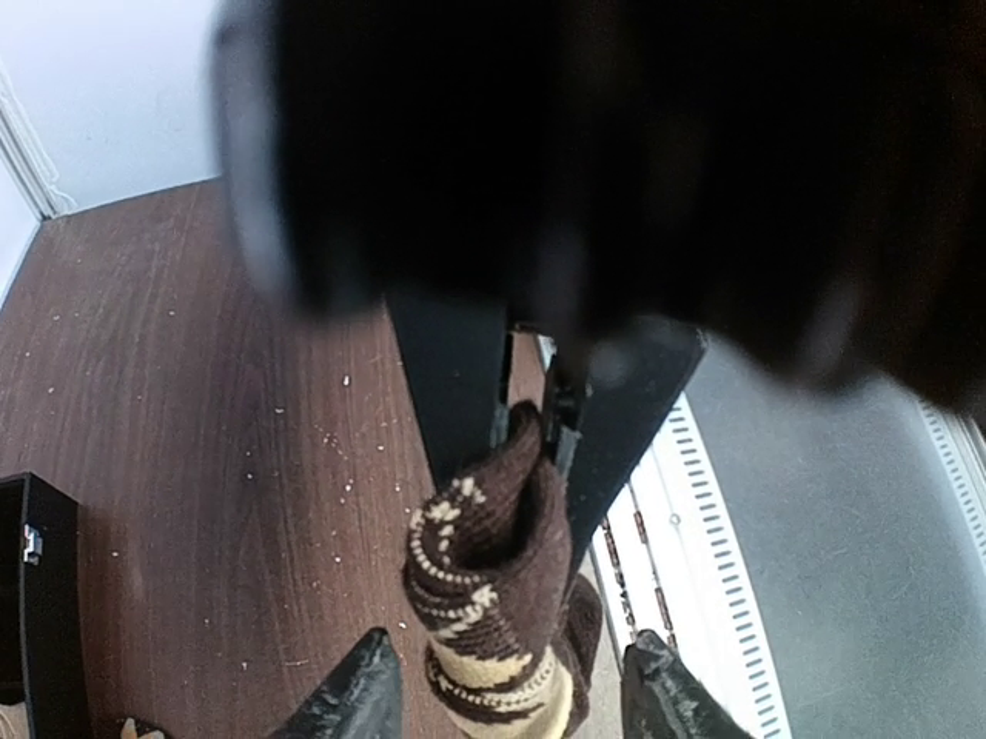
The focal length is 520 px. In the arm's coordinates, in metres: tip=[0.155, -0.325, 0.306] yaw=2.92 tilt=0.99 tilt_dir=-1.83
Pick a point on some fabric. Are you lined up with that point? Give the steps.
Fabric: pixel (512, 630)
Where the gripper would land if lowered straight down: (512, 654)
Error right in the picture ~ -0.001 m
Error up in the picture ~ 0.003 m
Picture right, in the arm's axes = (cos(yaw), sin(yaw)) = (cos(2.92), sin(2.92)) = (-0.976, 0.220)
Picture up, in the arm's axes = (-sin(yaw), cos(yaw)) = (-0.220, -0.976)
Move = error right * picture right + error up * picture up = -0.001 * (-0.976, 0.220) + 0.003 * (-0.220, -0.976) = (0.000, -0.003) m
Target = tip + move = (0.155, -0.325) + (0.000, -0.003) = (0.155, -0.328) m
Length of the move = sqrt(0.000**2 + (-0.003)**2) = 0.003 m
Lined up (within 0.02 m)? 0.003 < 0.02, so yes
